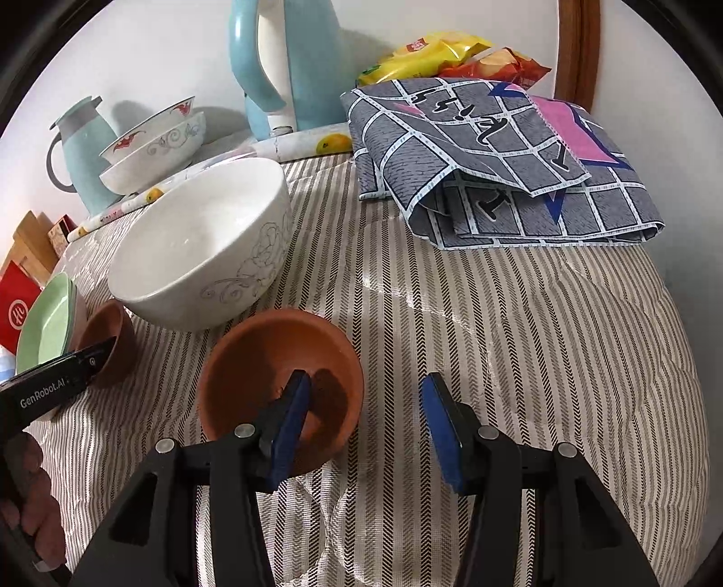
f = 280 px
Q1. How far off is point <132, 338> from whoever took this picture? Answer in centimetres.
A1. 14.2

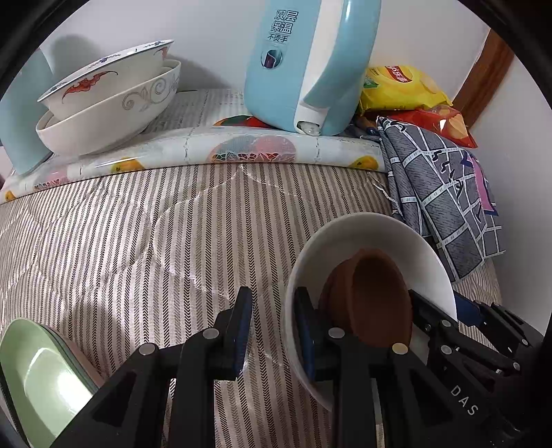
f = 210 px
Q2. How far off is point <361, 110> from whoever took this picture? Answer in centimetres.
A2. 23.6

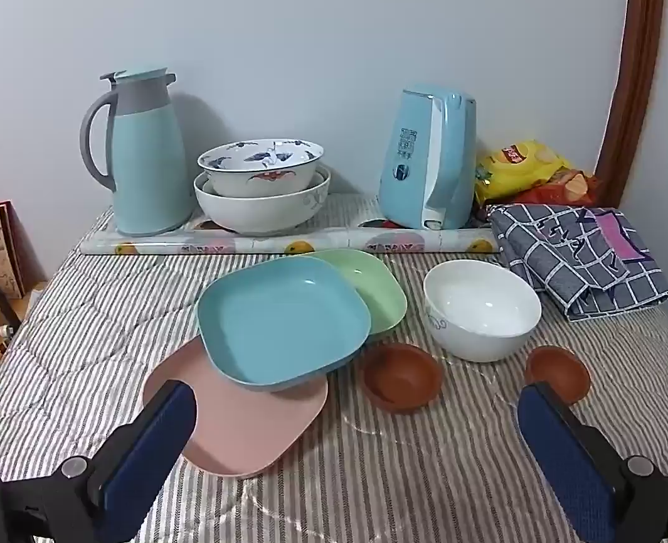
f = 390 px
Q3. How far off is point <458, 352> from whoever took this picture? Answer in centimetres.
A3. 34.0

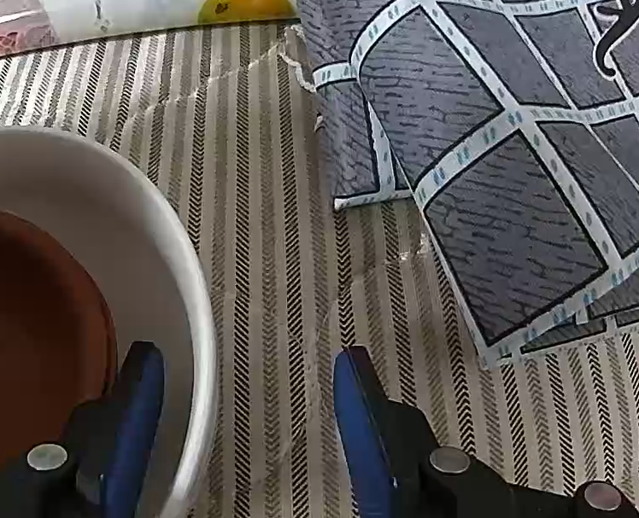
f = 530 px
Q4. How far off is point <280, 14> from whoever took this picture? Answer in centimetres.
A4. 20.0

